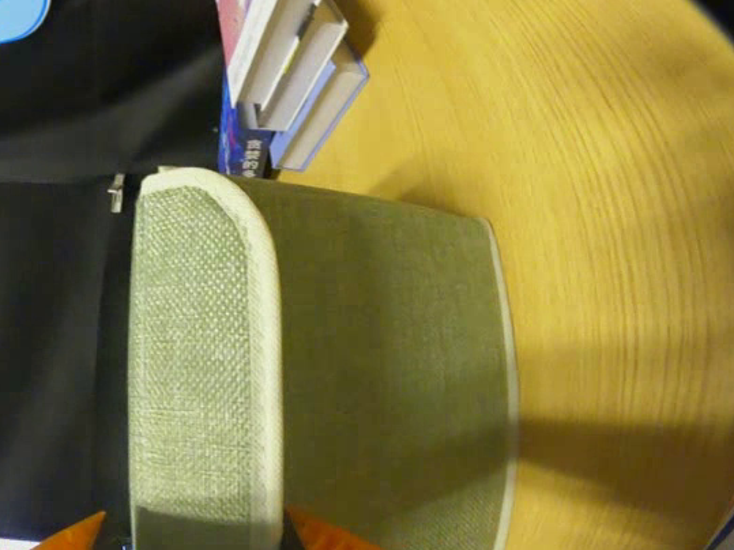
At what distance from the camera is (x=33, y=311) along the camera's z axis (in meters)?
0.82

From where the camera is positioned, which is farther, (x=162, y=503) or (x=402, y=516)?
(x=402, y=516)

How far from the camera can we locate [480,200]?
0.855ft

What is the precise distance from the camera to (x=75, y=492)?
2.442 feet

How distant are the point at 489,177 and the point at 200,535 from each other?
242 mm

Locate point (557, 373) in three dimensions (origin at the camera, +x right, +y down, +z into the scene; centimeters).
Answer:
(9.8, 4.9, 20.2)

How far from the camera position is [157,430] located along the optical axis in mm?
117

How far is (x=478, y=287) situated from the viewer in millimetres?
227

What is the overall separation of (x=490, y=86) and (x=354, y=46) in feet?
0.62

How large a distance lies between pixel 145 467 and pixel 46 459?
98.0 centimetres

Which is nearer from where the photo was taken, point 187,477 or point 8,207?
point 187,477

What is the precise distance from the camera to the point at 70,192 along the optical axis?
93.3cm

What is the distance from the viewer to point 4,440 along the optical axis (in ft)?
2.30

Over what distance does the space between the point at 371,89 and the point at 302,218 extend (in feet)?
0.81

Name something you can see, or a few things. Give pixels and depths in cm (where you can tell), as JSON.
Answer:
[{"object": "storage box lid", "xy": [202, 372], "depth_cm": 11.8}, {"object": "wooden tabletop", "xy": [605, 165]}]

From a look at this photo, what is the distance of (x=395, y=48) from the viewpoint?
0.32m

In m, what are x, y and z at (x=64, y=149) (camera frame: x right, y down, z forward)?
(-0.690, -0.387, 0.869)

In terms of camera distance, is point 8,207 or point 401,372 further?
point 8,207
